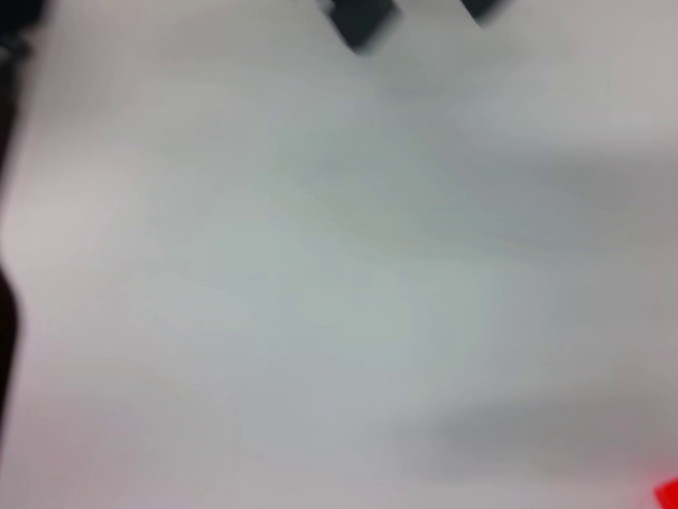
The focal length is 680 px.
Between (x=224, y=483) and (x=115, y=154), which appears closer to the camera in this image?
(x=224, y=483)

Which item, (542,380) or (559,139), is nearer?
(542,380)

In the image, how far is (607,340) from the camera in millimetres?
290

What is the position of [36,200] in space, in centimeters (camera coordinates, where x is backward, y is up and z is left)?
(-34.0, 2.7, 15.0)

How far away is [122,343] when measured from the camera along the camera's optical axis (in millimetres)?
301

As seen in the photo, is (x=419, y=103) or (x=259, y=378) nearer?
(x=259, y=378)

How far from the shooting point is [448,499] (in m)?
0.263

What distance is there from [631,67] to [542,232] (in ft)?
0.378

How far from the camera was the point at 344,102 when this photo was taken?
36.1 centimetres

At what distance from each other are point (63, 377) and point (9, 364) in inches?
1.01

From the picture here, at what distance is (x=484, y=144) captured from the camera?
34.2 cm

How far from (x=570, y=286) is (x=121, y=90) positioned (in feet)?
0.835

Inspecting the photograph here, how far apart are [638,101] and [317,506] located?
0.832 ft

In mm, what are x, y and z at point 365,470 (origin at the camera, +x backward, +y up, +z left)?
(-270, -86, -11)

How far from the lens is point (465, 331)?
11.61 inches

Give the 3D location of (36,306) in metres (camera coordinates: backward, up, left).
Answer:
(-0.312, -0.024, 0.137)

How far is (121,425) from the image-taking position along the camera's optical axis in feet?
0.931

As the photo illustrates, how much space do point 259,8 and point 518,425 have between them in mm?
273

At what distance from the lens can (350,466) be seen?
27.1cm

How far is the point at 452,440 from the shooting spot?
274 millimetres

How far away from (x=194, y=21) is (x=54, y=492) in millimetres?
262
